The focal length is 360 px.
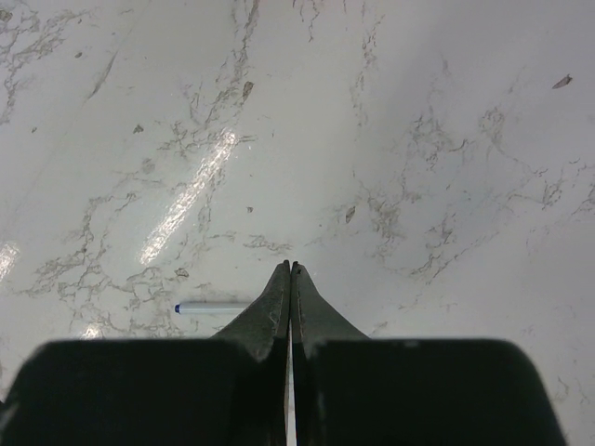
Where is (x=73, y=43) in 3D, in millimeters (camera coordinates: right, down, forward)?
(-192, -156, 310)

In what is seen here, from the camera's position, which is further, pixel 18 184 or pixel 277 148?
pixel 18 184

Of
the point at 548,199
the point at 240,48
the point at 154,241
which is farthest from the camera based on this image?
the point at 154,241

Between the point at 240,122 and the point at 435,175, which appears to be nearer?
the point at 435,175

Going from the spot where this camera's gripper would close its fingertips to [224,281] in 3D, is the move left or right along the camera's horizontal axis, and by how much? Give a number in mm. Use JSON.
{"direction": "left", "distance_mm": 58}

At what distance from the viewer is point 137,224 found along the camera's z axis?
1.033 feet

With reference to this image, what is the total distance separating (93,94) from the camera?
311mm

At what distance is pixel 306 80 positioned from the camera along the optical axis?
11.10 inches

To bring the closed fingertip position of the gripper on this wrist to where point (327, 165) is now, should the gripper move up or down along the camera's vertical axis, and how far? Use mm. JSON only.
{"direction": "up", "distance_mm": 66}

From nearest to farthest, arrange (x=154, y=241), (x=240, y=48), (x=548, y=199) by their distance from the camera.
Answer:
(x=548, y=199) → (x=240, y=48) → (x=154, y=241)

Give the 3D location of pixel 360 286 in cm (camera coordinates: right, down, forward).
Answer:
(5.1, 5.0, 28.8)

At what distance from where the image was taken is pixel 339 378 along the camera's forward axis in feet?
0.10

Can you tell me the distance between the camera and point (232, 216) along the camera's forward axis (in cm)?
30.0

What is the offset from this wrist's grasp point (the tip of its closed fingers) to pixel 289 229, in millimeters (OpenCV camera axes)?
(-3, -16, 144)

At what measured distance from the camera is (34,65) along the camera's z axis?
318mm

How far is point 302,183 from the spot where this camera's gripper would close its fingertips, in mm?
149

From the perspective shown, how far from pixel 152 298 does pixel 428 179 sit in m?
0.25

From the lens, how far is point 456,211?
27.2 centimetres

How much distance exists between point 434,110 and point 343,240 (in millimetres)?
119

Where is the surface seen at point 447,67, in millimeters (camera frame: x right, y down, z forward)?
(112, -115, 265)

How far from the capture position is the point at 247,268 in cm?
30.2

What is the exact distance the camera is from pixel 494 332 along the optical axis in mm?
274

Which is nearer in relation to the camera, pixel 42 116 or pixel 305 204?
pixel 305 204

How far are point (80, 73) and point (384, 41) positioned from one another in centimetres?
25.7

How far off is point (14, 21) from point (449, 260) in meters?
0.42

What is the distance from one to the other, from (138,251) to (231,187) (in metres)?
0.10

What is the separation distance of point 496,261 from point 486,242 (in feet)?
0.05
